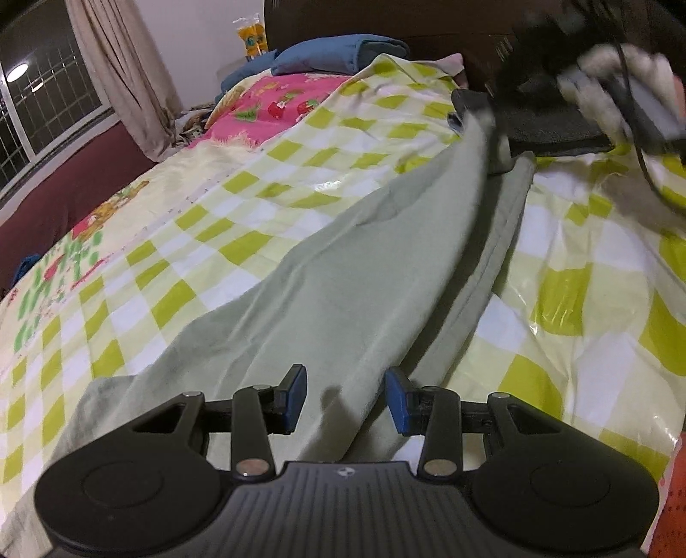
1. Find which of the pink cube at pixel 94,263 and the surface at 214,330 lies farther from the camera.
I'd need a view that shows the pink cube, and this one doesn't.
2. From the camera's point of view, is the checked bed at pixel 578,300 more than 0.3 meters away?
No
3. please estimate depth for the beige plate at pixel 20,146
I don't see any beige plate in this image.
